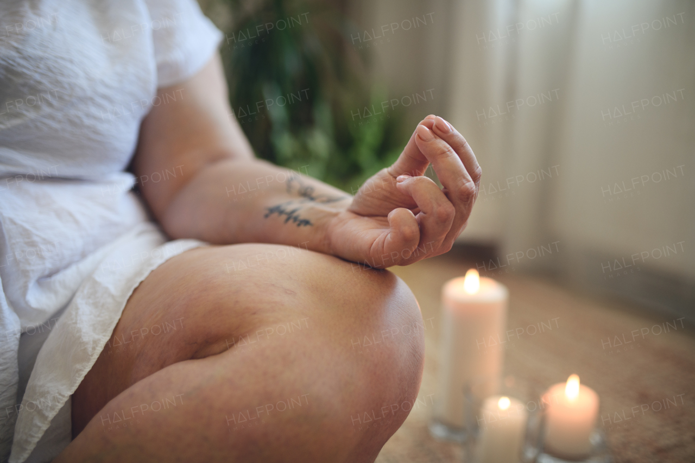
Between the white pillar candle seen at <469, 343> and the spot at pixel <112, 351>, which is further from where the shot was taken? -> white pillar candle seen at <469, 343>
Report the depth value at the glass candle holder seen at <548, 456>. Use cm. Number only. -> 50.5
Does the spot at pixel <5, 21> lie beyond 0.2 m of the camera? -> yes
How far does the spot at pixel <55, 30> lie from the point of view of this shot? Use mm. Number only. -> 384
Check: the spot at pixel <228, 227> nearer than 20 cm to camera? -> no
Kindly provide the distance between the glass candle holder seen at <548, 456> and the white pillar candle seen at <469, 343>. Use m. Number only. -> 0.126
